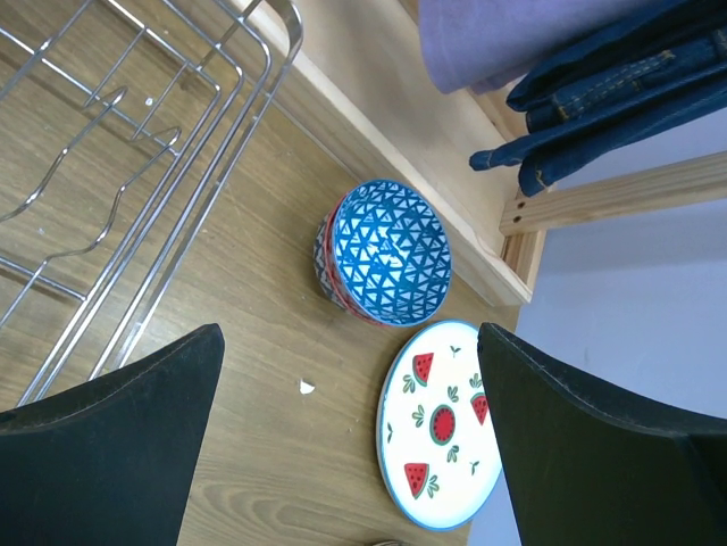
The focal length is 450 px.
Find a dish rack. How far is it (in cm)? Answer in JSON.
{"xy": [132, 108], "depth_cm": 30.1}
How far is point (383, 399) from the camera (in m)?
0.40
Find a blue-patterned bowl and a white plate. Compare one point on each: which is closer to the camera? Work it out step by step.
Blue-patterned bowl: at (392, 258), depth ≈ 40.6 cm
White plate: at (440, 466), depth ≈ 45.2 cm
Depths: 40.6 < 45.2
Answer: blue-patterned bowl
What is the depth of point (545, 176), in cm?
26.2
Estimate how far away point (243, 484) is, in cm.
32.5
